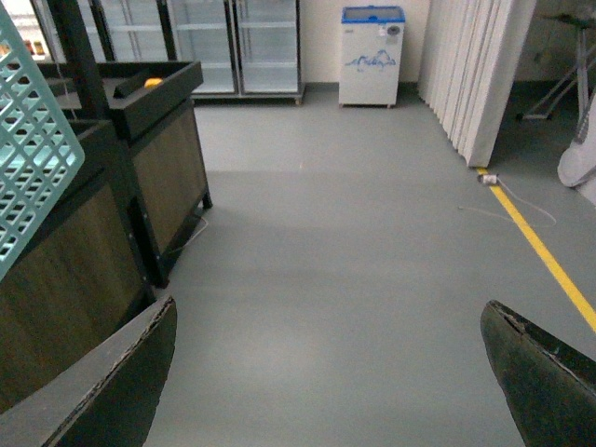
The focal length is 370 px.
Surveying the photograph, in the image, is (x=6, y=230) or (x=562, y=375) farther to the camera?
(x=6, y=230)

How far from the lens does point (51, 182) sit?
0.362m

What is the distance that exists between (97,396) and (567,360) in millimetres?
91

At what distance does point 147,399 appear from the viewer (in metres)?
0.083

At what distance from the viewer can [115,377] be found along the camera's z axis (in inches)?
2.78

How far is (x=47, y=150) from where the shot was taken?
37.7 centimetres

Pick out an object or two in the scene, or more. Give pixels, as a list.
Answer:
- dark wooden stand [150, 157]

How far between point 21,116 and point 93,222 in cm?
66.5

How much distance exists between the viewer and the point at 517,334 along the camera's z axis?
0.278ft

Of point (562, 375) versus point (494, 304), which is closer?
point (562, 375)

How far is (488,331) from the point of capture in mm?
97

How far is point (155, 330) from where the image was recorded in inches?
3.32

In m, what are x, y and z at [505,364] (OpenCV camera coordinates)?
(0.050, 0.033, 0.089)

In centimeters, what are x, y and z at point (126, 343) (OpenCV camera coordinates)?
(-3.6, 2.4, 7.7)

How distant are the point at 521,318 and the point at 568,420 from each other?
0.074ft

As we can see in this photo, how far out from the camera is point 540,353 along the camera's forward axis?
78 millimetres

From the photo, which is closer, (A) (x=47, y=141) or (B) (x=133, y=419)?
(B) (x=133, y=419)
